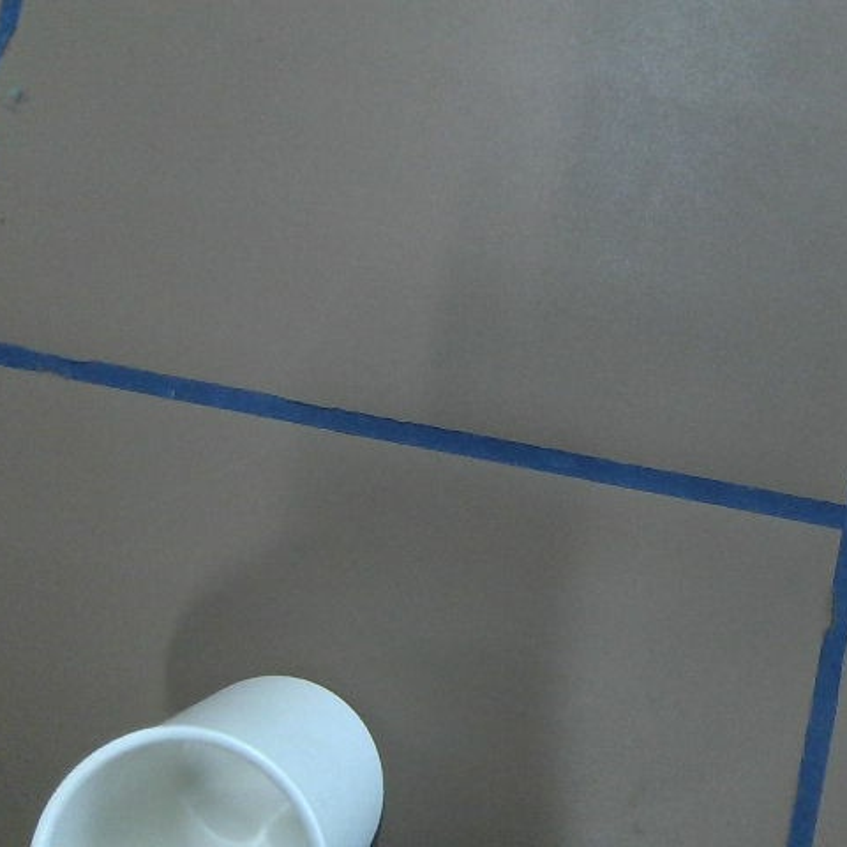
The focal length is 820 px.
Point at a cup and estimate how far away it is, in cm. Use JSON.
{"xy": [267, 763], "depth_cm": 25.2}
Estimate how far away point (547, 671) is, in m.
0.329
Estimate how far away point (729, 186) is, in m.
0.335
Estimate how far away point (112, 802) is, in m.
0.284
